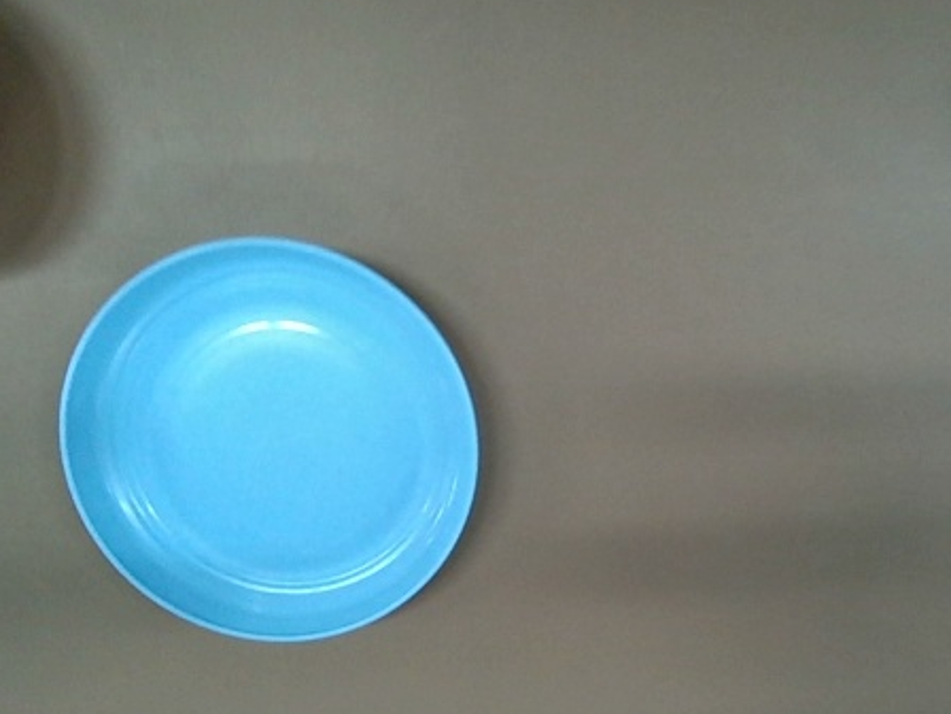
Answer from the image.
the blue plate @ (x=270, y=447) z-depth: 16.3 in.
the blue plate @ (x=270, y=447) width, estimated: 7.8 in.
